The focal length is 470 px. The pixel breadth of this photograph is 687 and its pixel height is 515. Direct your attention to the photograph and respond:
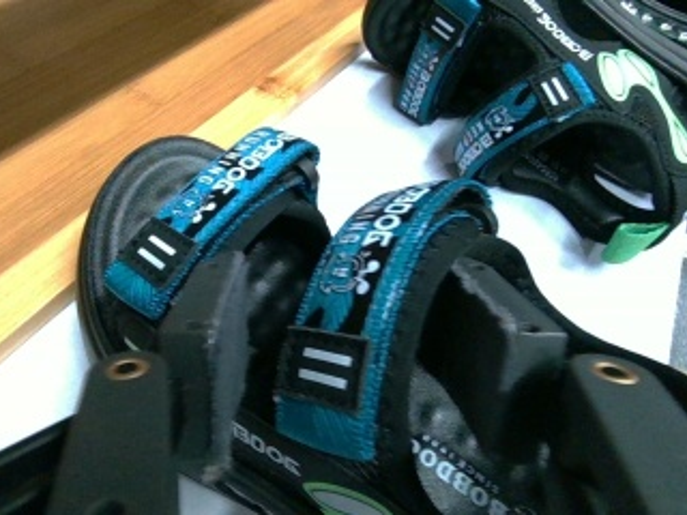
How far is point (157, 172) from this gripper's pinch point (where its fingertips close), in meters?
0.078

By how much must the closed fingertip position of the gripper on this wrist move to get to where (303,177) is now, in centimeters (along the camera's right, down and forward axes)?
(-0.8, -2.7, 0.1)

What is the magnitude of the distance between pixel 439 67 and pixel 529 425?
0.180 m

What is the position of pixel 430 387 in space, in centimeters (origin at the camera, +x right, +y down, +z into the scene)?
(1.7, 2.6, 9.7)

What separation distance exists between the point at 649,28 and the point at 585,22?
0.026 metres

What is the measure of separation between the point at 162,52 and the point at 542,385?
24.0 centimetres

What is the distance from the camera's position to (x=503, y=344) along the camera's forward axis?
0.074 metres

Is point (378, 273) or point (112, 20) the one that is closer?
point (378, 273)

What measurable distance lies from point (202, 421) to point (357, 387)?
2.8 centimetres

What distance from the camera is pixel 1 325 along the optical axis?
135mm

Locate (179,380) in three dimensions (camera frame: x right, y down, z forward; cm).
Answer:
(-2.4, 1.8, 6.7)

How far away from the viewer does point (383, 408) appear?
0.281 ft

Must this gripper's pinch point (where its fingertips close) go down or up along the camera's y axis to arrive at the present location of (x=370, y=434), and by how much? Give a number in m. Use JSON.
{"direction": "down", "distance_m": 0.025}

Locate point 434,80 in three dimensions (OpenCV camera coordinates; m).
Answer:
(0.042, -0.083, 0.222)

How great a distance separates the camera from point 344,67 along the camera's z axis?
26.7cm

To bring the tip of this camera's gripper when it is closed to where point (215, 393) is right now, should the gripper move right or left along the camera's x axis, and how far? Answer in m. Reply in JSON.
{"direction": "left", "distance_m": 0.018}

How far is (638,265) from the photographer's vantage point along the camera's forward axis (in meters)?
0.225

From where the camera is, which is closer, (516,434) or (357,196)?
(516,434)

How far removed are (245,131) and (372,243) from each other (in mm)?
148

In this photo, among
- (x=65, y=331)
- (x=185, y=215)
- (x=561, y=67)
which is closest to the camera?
(x=185, y=215)

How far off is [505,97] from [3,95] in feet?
0.709

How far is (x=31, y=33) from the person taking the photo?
222 mm

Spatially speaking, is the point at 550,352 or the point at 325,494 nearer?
the point at 550,352

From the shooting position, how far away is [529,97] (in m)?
0.183

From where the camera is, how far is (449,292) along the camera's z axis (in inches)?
3.57

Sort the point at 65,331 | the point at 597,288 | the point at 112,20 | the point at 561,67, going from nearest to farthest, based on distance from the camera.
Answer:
the point at 65,331 < the point at 561,67 < the point at 597,288 < the point at 112,20

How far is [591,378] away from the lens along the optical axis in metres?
0.066
